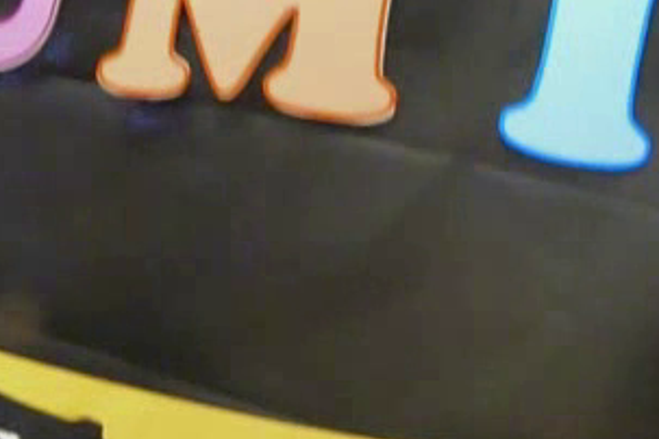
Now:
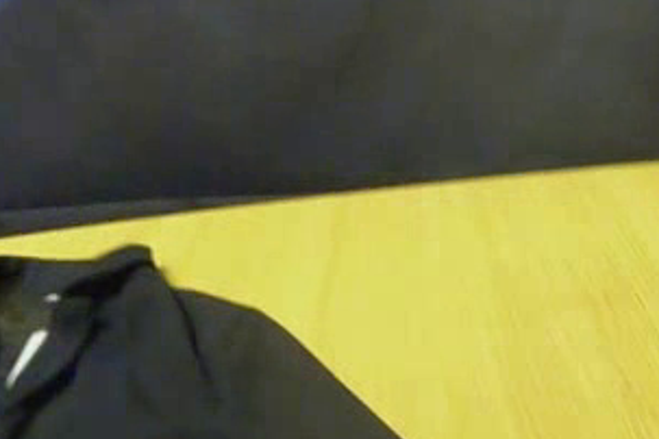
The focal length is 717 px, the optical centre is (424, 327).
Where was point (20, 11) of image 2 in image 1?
[55, 126]
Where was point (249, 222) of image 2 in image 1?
[198, 424]
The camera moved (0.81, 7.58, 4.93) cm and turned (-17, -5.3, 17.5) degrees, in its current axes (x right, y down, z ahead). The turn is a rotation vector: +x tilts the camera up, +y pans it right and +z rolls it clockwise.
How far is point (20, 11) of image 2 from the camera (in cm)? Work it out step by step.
Match in image 1: (55, 126)
Lens distortion: too large to triangulate
Depth ~ 68.2 cm
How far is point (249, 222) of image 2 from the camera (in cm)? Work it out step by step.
Match in image 1: (198, 424)
Lens distortion: too large to triangulate
Depth ~ 64.3 cm
